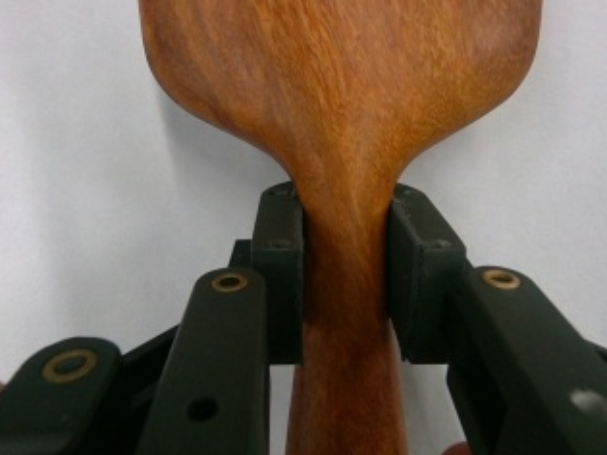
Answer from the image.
1. When you look at this picture and think about how far things are from the camera, which would you say is nearer, the point at x=189, y=261 or the point at x=500, y=421?
point at x=500, y=421
2. At what distance from the camera does the point at x=49, y=124 appear? (Unit: cm) Just the number.
11.7
3. What depth does the camera see the point at x=101, y=105 at? (Unit: cm) Just the number.
11.7
